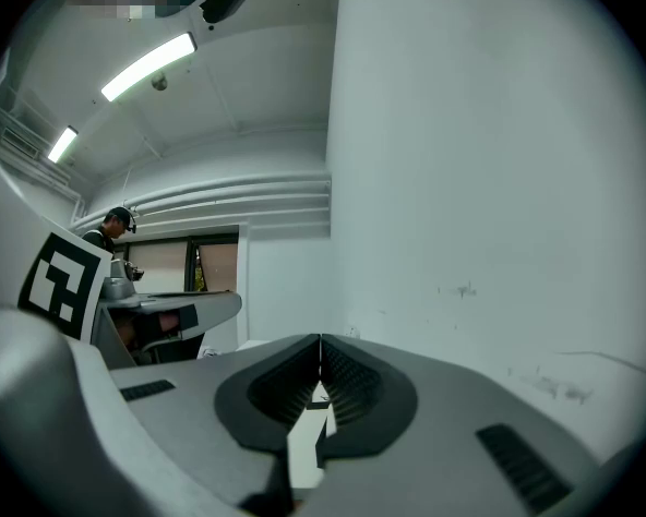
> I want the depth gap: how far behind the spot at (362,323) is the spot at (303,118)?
It's 3.5ft farther away.
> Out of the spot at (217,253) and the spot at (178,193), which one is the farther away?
The spot at (217,253) is deeper.
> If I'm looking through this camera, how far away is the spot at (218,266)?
I'd estimate 5.7ft.
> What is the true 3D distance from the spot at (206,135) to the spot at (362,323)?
Close to 9.4ft.
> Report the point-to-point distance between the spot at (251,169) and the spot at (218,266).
Somewhere around 3.9ft.
